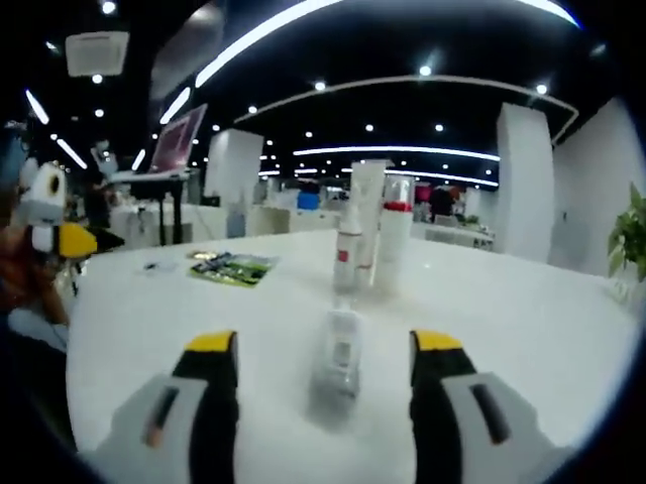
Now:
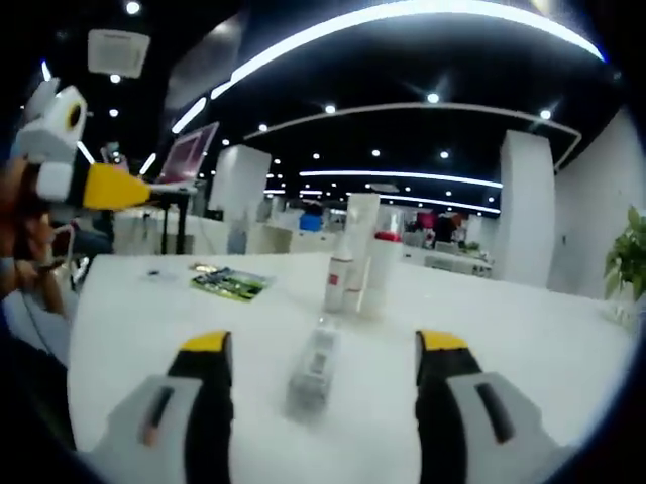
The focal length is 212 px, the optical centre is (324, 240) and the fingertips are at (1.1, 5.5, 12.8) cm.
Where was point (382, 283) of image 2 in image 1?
[395, 256]
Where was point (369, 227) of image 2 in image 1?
[377, 198]
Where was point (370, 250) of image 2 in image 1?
[380, 222]
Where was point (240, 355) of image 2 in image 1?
[248, 347]
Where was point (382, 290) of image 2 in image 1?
[396, 264]
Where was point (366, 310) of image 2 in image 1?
[381, 285]
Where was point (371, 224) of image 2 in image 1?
[379, 195]
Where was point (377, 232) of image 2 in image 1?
[385, 202]
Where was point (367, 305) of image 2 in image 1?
[382, 279]
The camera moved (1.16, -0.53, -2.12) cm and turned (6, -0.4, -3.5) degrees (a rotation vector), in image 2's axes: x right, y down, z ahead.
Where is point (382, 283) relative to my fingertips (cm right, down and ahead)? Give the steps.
In image 1: (395, 256)
Lens distortion: too large to triangulate
Depth by eye ≈ 28.2 cm
Right of the camera ≈ 8.0 cm
Down from the camera ≈ 6.0 cm
Offset = (right, down, depth) - fingertips = (8.0, 6.0, 28.2) - (1.1, 5.5, 12.8) = (6.9, 0.5, 15.4) cm
Between the fingers? no
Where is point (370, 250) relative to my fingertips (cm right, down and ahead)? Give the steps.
In image 1: (380, 222)
Lens distortion: small
Without the rotation = (380, 222) rotated by (-6, 0.4, 3.5) degrees = (382, 248)
Parallax in x = 382 - 370 = 12 px
Pixels from centre = 382 - 324 = 58 px
Depth = (focal length * move right - pixels from centre * move ahead) / parallax = (212 * 1.16 - 58 * (-2.12)) / 12 = (245.92 - (-122.96)) / 12 = 368.88 / 12 = 30.7 cm
Right of the camera ≈ 6.9 cm
Down from the camera ≈ 1.5 cm
Offset = (right, down, depth) - fingertips = (6.9, 1.5, 30.7) - (1.1, 5.5, 12.8) = (5.8, -4.0, 17.9) cm
Between the fingers? no
